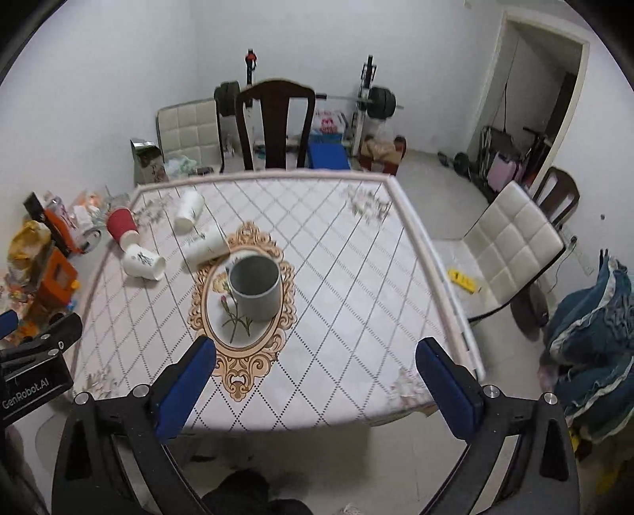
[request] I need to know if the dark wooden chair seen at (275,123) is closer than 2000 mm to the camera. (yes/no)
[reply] yes
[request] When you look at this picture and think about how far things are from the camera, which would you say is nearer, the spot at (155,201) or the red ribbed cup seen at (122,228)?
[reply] red ribbed cup seen at (122,228)
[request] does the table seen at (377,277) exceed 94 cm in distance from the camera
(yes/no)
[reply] no
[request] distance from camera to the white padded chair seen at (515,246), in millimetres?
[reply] 735
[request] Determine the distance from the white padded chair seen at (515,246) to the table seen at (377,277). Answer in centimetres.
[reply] 72.6
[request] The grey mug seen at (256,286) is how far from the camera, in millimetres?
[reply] 417
